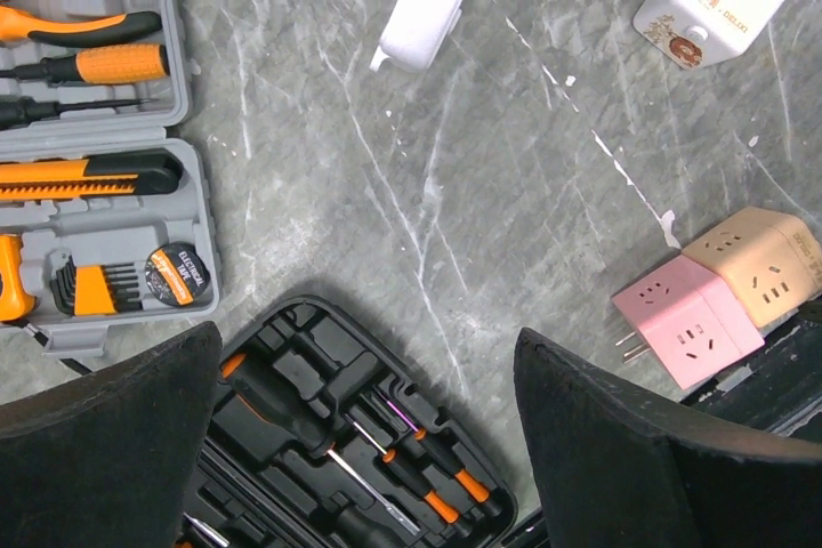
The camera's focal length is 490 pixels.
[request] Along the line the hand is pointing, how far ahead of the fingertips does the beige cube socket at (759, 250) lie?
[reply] about 5.2 inches
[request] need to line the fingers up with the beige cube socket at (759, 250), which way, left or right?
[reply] right
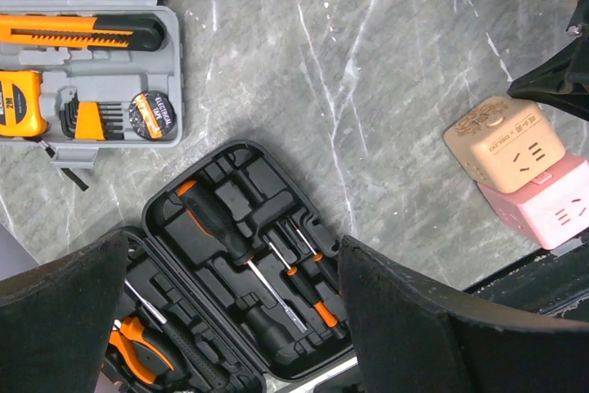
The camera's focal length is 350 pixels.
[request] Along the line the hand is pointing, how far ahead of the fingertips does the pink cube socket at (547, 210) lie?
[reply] about 3.8 inches
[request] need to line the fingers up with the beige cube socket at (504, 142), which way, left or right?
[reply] right
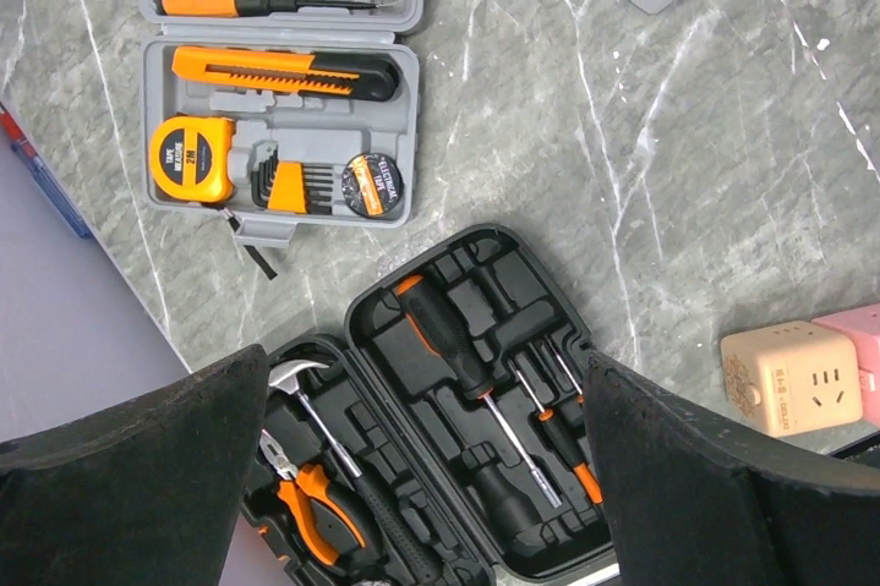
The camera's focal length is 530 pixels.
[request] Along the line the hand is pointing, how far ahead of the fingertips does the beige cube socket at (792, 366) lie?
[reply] about 3.5 inches
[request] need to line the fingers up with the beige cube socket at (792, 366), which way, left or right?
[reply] right
